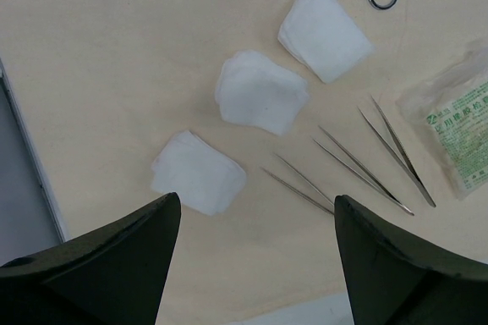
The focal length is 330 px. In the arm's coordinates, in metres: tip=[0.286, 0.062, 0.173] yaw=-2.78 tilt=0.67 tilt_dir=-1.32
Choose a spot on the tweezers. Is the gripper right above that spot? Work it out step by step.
Tweezers: pixel (355, 163)
Going straight down, the gripper lands at: (250, 144)
Error right in the image ~ 0.099 m
Error up in the image ~ -0.019 m
Image right, in the arm's axes = (cos(yaw), sin(yaw)) = (cos(-2.78), sin(-2.78)) = (-0.935, -0.354)
Image up, in the arm's axes = (-sin(yaw), cos(yaw)) = (0.354, -0.935)
Move = error right * image right + error up * image up = 0.099 * (-0.935, -0.354) + (-0.019) * (0.354, -0.935) = (-0.099, -0.017) m
Target = tip + move = (0.286, 0.062) + (-0.099, -0.017) = (0.187, 0.045) m
Distance to move = sqrt((-0.099)**2 + (-0.017)**2) = 0.100 m
Lined up (within 0.02 m)? 0.100 >= 0.02, so no
